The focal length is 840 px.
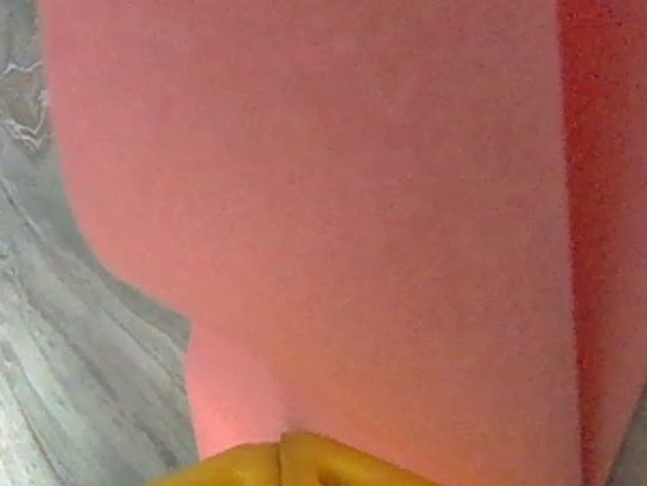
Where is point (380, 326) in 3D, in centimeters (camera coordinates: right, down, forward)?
(0.5, 0.8, 8.3)

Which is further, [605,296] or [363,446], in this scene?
[363,446]

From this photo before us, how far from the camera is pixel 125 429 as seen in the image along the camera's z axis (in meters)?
0.146

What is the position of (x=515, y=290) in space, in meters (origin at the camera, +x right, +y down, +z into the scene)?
(0.015, 0.004, 0.069)

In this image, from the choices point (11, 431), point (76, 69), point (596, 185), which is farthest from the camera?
point (11, 431)

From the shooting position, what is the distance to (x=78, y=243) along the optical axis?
5.65 inches

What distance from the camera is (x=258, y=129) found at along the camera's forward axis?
0.090 meters

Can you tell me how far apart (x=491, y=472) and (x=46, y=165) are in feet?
0.333

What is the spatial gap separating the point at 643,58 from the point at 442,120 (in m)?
0.018

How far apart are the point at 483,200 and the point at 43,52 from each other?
0.309 feet

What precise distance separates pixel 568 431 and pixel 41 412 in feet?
0.461

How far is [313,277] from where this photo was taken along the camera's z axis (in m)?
0.089

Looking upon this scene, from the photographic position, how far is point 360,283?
3.28 inches

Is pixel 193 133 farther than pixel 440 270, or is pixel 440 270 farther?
pixel 193 133

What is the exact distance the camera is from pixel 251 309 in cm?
10.1

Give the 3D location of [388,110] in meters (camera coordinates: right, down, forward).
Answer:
(0.006, -0.012, 0.074)

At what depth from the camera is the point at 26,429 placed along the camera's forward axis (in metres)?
0.194

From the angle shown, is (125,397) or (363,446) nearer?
(363,446)

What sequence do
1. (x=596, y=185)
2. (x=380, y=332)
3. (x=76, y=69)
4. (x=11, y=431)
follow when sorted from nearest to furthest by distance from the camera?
(x=596, y=185) → (x=380, y=332) → (x=76, y=69) → (x=11, y=431)

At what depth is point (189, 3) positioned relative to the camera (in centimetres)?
9.6

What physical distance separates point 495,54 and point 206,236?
0.170 feet

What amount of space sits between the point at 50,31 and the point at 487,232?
0.090 metres

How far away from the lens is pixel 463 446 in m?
0.079
